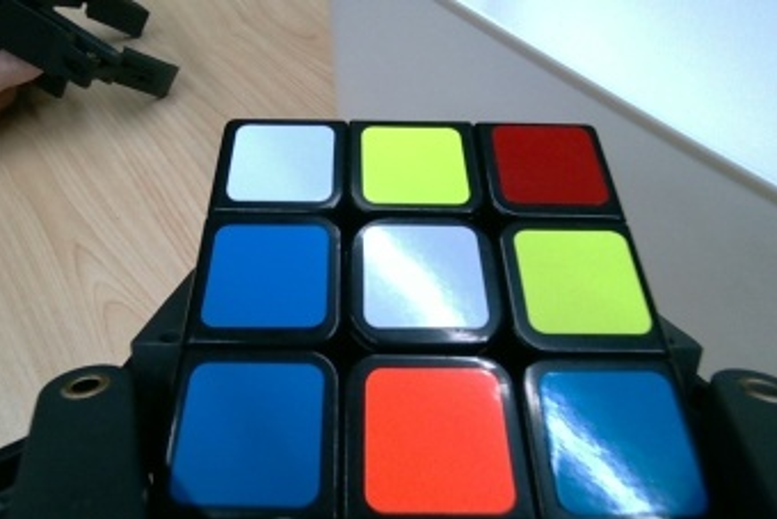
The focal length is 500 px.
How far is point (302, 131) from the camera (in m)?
0.070
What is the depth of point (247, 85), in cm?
35.8
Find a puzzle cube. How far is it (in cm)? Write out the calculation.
Location: (423, 328)
Edge pixels: (183, 329), (663, 334)
Size in pixels = √((663 − 183)² + (334 − 329)²) = 480 px
True size ≈ 5.3 cm
Distance = focal length × true size / size in pixels = 500 × 5.3 / 480 = 5.5 cm
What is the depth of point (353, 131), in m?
0.070
